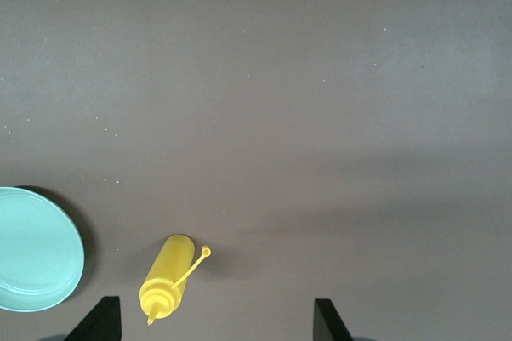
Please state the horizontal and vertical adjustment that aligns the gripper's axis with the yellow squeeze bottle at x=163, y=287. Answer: Left: 7.5 centimeters, down: 7.8 centimeters.
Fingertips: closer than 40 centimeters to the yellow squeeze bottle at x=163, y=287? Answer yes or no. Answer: Yes.
